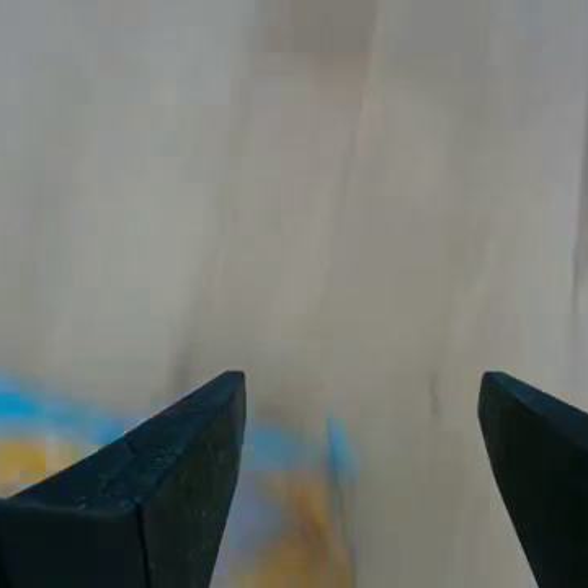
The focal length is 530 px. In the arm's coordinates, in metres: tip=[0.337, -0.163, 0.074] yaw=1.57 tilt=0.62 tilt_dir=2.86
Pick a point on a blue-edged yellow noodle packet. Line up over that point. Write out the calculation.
Blue-edged yellow noodle packet: pixel (22, 449)
Spot straight below the gripper: (297, 408)
Offset right in the image ≈ -0.091 m
Offset up in the image ≈ -0.014 m
Image right, in the arm's axes = (cos(yaw), sin(yaw)) = (cos(1.57), sin(1.57)) = (0.001, 1.000)
Image up, in the arm's axes = (-sin(yaw), cos(yaw)) = (-1.000, 0.001)
Move = offset right · image right + offset up · image up = -0.091 · (0.001, 1.000) + (-0.014) · (-1.000, 0.001) = (0.014, -0.091) m
Goal = tip + move = (0.337, -0.163) + (0.014, -0.091) = (0.351, -0.254) m
Length of the move = √(0.014² + (-0.091)²) = 0.092 m
Lined up already (within 0.02 m)? 0.092 ≥ 0.02, so no
